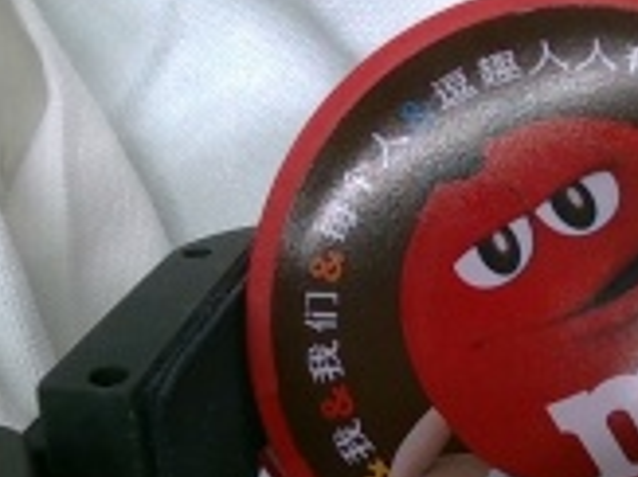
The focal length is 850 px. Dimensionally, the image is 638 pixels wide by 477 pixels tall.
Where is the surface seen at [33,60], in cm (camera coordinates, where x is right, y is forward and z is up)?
(-4.8, 16.5, 3.1)

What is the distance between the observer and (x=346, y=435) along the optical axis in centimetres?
7.3

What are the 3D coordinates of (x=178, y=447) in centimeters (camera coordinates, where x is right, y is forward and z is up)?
(-1.1, 7.3, -1.7)

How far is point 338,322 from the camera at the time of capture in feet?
0.24

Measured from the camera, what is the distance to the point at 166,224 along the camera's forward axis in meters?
0.17

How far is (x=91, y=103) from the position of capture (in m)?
0.16

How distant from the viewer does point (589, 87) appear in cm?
6.9

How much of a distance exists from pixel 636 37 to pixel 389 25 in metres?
0.09

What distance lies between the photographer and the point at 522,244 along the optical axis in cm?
6.9

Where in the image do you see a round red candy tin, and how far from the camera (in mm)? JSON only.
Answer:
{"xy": [577, 306], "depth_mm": 68}

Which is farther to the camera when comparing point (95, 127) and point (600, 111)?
point (95, 127)

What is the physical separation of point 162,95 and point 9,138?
2.8 cm

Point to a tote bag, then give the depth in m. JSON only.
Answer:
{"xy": [29, 68], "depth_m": 0.165}

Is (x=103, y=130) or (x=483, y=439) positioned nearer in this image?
(x=483, y=439)

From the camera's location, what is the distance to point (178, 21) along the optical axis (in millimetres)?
172

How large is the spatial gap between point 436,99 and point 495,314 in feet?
0.06

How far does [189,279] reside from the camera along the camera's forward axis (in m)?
0.09

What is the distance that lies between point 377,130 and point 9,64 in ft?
0.36
